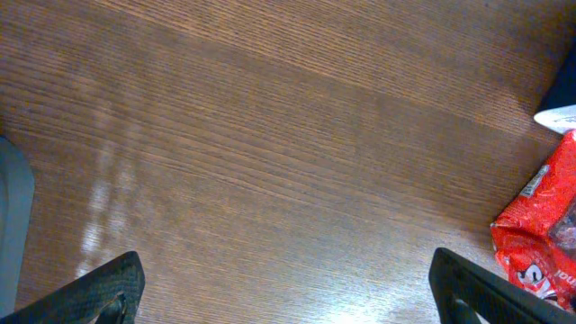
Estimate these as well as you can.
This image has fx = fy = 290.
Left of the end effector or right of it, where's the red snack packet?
Right, as far as I can tell.
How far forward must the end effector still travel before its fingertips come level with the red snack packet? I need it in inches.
Something like 4.8 inches.
